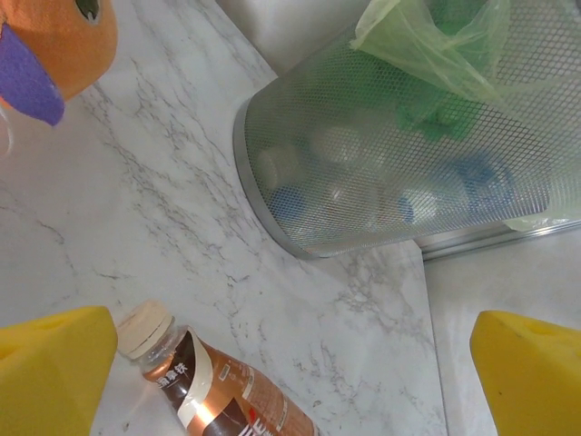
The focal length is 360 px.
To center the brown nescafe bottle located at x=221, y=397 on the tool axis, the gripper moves 4.2 centimeters left and 12.2 centimeters down.
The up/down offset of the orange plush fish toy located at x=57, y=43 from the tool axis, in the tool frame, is 6.3 centimeters up.
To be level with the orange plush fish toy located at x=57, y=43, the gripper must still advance 10.3 centimeters.
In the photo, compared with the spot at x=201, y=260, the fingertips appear lower.
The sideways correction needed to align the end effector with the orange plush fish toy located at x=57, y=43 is 10.5 centimeters left.
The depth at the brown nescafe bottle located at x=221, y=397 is 20.8 centimeters.
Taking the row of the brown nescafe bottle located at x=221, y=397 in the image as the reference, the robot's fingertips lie above it.
